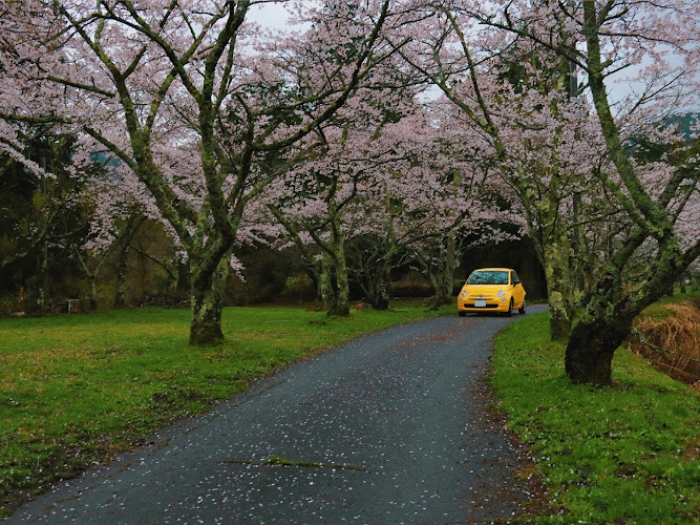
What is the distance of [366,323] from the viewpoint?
20.1 m

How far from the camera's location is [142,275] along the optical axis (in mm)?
38365

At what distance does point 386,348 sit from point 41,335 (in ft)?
38.1

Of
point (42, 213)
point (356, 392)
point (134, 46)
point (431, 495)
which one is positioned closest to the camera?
point (431, 495)

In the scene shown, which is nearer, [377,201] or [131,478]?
[131,478]

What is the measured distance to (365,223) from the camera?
2893 cm

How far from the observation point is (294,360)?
12.9 meters

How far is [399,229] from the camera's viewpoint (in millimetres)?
29639

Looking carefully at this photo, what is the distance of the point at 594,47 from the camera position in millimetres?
9044

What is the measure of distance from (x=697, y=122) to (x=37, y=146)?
29395 millimetres

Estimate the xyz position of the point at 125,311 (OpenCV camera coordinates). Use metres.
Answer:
(-10.94, 2.38, 26.90)

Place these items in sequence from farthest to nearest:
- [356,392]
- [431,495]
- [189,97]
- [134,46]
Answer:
[189,97] → [134,46] → [356,392] → [431,495]

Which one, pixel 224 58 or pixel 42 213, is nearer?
pixel 224 58

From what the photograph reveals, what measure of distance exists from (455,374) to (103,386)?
256 inches

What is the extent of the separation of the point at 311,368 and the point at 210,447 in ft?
17.2

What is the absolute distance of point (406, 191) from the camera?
88.4 feet

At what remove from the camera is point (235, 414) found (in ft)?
27.2

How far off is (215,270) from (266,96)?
8.62 metres

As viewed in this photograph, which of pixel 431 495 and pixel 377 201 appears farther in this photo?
pixel 377 201

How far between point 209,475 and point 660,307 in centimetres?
2053

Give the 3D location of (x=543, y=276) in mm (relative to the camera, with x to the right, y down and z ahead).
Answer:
(14605, 1073, 41086)

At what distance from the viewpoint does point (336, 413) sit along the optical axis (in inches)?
317

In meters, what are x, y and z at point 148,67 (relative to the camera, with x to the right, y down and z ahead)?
(-6.34, -6.13, 17.38)
